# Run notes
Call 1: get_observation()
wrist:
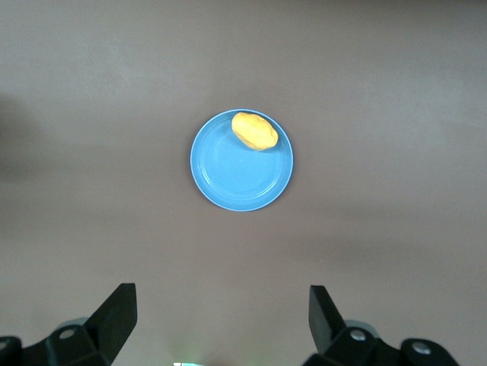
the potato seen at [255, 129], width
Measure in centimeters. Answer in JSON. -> {"value_cm": 5.9}
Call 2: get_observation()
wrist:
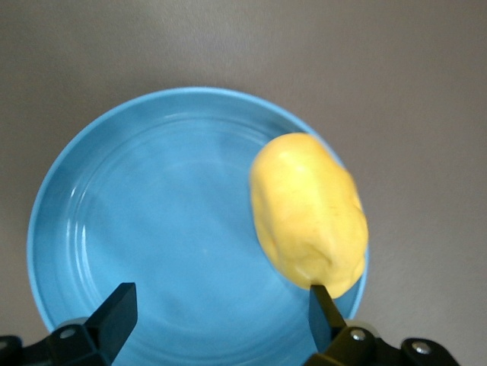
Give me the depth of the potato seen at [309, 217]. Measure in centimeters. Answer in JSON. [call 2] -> {"value_cm": 14.0}
